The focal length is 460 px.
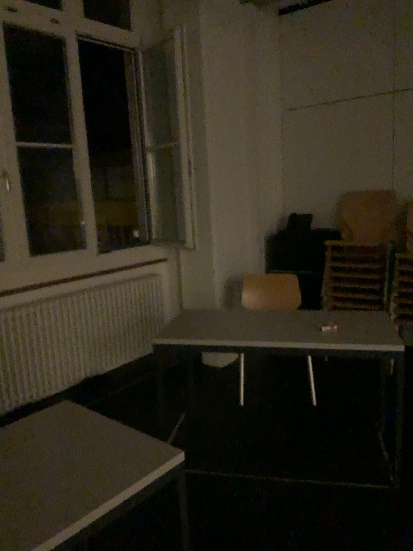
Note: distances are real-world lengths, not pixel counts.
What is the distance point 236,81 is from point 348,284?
1868 millimetres

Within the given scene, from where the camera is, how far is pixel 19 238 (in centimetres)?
298

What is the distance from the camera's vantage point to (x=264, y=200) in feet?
14.1

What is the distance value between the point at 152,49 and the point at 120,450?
10.6 ft

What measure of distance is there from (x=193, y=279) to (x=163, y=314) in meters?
0.38

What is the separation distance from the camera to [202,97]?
3.45m

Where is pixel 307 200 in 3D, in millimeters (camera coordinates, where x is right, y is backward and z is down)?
(941, -4273, -638)

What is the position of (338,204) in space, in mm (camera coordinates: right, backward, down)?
(1164, -4082, -572)

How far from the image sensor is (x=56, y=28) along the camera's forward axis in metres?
3.08

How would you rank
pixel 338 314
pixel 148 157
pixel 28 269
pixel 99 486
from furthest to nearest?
pixel 148 157
pixel 28 269
pixel 338 314
pixel 99 486

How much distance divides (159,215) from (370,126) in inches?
74.1

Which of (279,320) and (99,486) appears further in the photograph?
(279,320)

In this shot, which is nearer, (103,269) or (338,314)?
(338,314)

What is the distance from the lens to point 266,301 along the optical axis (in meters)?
3.42

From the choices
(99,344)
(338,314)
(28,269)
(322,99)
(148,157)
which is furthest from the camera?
(322,99)

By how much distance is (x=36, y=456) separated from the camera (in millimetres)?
1335

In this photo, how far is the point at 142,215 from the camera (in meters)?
3.88

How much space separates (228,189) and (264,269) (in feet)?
2.76

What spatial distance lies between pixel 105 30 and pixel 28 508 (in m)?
3.28

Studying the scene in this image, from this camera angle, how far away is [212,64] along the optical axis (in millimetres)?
3533

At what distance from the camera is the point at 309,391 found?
307cm

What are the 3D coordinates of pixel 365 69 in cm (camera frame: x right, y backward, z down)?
(130, -377, -163)
